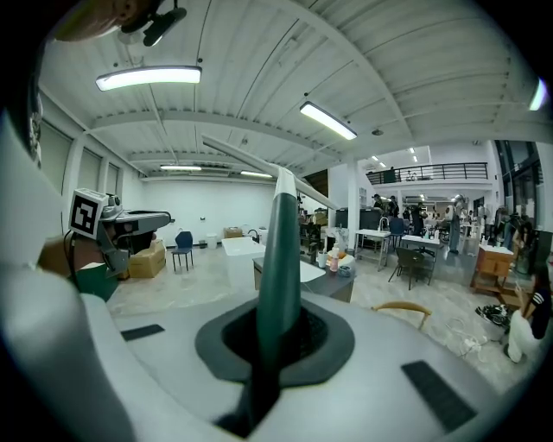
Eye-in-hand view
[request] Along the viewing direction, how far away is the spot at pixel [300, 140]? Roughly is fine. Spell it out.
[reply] Two hundred fifty-eight centimetres.
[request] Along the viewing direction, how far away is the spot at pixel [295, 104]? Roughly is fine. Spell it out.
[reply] One hundred sixty centimetres.
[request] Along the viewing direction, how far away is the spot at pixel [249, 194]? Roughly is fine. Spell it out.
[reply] Five hundred thirty-four centimetres.
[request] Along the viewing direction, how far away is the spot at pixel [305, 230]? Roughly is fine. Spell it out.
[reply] Four hundred sixty centimetres.
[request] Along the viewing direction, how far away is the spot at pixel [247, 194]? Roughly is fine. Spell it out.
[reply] Five hundred thirty-one centimetres.
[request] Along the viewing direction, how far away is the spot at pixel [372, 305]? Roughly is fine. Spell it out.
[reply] One hundred forty-two centimetres.
